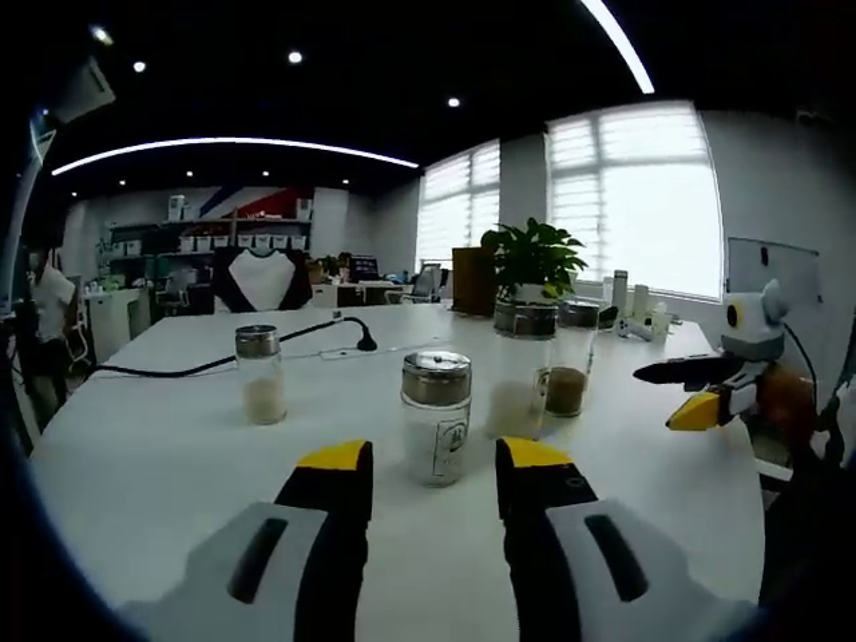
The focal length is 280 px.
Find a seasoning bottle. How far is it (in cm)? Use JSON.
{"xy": [436, 416], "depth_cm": 15.6}
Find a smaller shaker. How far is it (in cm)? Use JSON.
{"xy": [261, 376], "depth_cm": 21.0}
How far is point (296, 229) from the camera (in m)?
4.429
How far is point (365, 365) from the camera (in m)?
0.416
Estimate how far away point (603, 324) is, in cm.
81.0
